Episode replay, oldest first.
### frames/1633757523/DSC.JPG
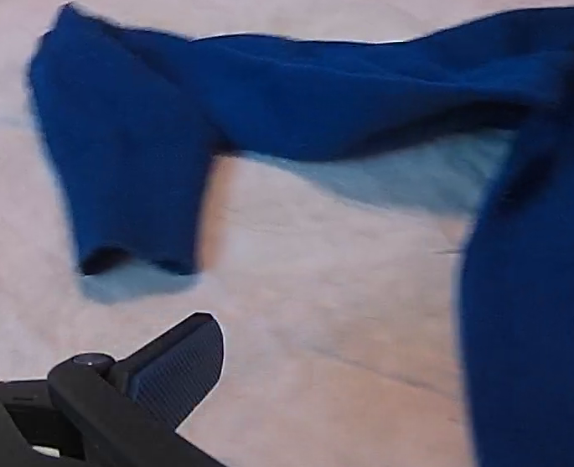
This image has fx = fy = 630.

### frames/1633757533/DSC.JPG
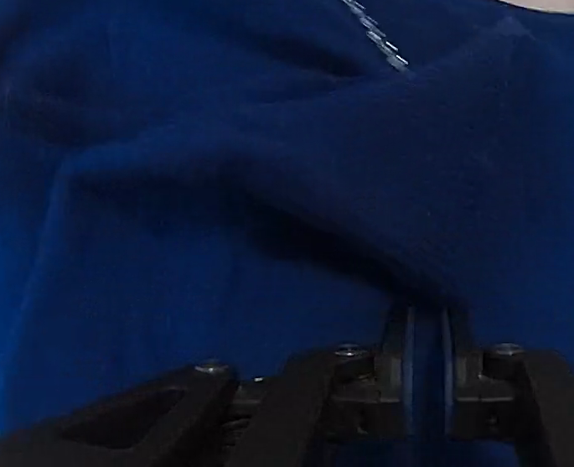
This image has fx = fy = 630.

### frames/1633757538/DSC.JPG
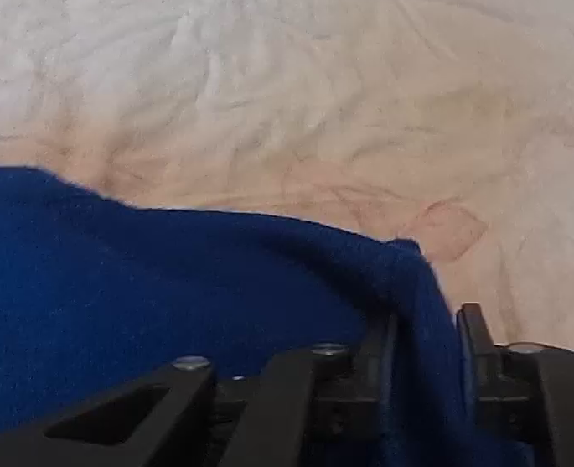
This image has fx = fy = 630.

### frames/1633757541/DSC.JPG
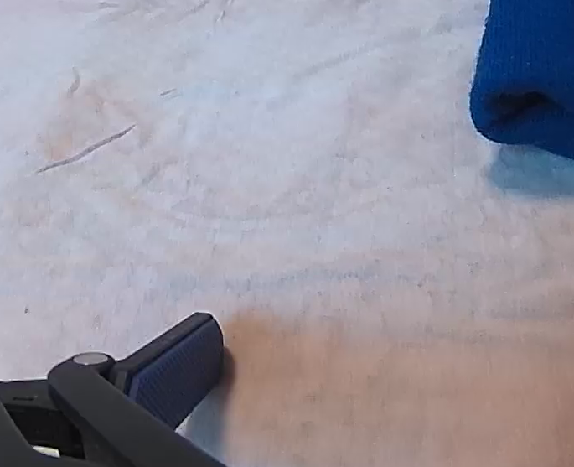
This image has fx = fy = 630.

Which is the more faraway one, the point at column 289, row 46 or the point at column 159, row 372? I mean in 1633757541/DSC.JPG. the point at column 289, row 46
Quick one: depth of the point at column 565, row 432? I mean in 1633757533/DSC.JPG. 2.7 inches
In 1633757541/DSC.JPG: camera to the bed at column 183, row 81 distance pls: 10.3 inches
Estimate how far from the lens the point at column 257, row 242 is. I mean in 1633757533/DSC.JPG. 6.6 inches
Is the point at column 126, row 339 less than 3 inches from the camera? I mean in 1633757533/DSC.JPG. no
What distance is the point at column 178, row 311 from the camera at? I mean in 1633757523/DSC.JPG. 8.7 inches
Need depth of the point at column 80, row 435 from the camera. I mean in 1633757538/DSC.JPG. 3.2 inches
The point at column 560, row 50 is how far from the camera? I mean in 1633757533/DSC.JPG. 9.6 inches
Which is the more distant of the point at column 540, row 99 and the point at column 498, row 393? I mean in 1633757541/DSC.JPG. the point at column 540, row 99
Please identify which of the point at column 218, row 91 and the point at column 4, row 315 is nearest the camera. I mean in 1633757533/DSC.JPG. the point at column 4, row 315
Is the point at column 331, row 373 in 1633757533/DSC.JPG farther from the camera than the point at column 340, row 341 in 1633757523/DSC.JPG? no
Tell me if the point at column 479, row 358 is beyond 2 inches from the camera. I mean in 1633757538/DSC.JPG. yes
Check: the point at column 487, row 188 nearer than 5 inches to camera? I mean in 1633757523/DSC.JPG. no
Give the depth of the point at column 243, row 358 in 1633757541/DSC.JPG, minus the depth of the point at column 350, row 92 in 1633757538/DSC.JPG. -3.5 inches
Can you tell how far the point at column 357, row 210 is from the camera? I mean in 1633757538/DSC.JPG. 8.9 inches
